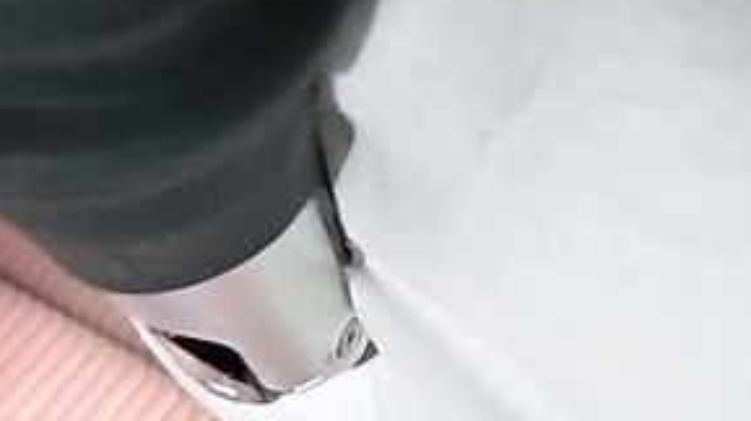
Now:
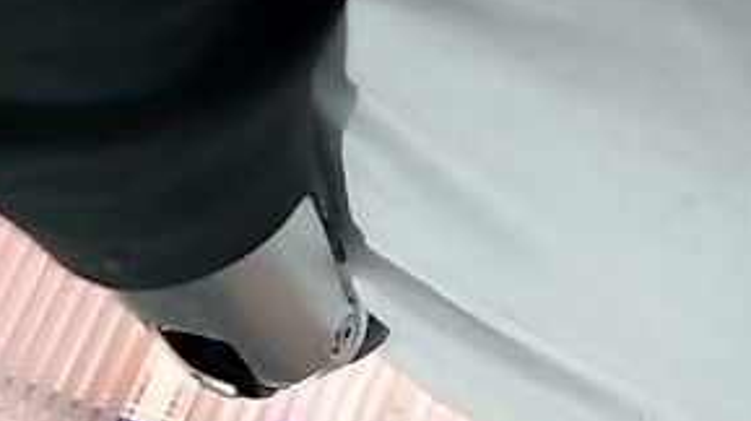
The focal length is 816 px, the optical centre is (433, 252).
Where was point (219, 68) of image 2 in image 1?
on the gripper
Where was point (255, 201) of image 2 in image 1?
on the gripper
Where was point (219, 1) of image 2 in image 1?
on the gripper
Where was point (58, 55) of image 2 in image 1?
on the gripper
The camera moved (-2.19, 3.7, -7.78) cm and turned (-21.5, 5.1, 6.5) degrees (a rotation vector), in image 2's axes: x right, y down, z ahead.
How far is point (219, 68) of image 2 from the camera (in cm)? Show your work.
In image 1: it moves with the camera, so can't triangulate
Depth ≈ 8.9 cm
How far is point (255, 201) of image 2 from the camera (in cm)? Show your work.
In image 1: it moves with the camera, so can't triangulate
Depth ≈ 11.0 cm
